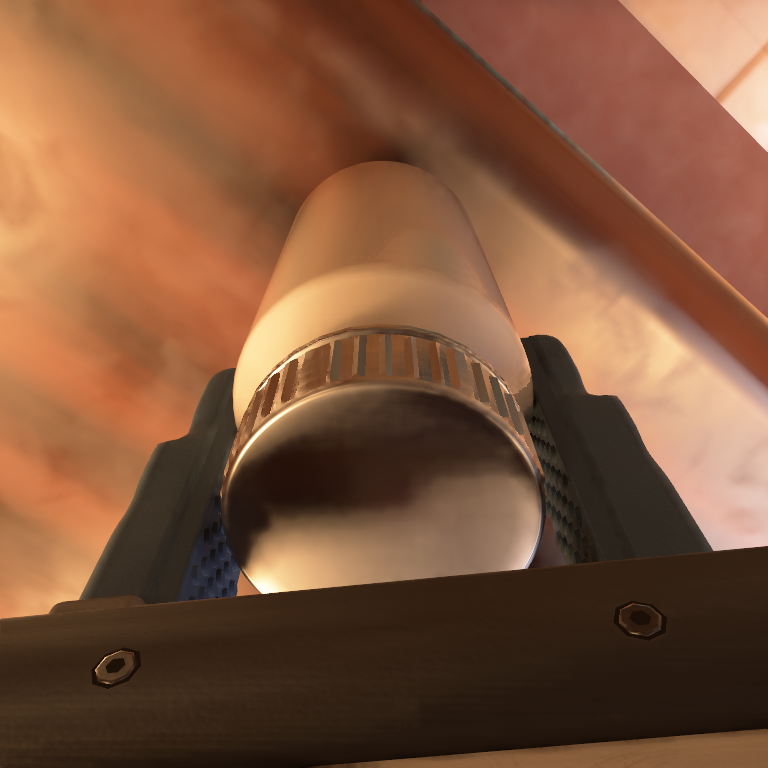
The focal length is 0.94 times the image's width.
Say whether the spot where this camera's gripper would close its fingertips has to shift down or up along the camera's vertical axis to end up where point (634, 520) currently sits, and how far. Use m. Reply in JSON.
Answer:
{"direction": "down", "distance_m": 0.017}

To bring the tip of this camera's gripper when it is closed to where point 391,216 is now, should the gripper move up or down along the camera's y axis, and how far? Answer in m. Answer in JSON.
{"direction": "up", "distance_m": 0.036}

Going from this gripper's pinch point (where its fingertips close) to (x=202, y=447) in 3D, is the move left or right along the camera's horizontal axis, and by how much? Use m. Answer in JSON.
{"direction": "left", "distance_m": 0.033}

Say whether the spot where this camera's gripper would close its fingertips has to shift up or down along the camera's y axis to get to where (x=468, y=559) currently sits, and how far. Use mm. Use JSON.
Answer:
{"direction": "down", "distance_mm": 25}

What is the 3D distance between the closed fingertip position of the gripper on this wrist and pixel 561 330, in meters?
0.110

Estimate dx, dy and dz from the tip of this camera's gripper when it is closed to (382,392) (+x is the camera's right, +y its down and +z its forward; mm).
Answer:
(-1, -1, -69)

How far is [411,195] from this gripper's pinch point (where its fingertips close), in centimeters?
4.6

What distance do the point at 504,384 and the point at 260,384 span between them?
0.126ft

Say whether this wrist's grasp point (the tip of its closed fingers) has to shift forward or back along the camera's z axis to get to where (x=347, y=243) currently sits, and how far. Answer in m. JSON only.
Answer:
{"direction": "back", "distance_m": 0.028}

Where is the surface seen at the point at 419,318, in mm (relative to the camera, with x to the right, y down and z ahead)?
(6, -11, 117)

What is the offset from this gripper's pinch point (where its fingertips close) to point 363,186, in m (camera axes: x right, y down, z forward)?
(-0.006, -0.050, 0.013)

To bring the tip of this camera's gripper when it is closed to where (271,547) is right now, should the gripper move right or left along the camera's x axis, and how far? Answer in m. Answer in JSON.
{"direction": "left", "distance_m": 0.017}

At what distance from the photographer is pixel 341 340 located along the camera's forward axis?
0.352ft

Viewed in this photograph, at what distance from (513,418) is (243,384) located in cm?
4.9

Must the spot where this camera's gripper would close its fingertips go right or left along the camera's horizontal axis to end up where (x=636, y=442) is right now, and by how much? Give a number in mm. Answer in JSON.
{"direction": "right", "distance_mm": 40}

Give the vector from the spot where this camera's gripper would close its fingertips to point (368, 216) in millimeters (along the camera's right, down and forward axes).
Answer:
(-4, -36, -13)

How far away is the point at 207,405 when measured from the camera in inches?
5.71

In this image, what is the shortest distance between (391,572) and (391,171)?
11.7 centimetres

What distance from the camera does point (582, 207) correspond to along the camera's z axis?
23.8 centimetres

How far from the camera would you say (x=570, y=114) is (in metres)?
0.933
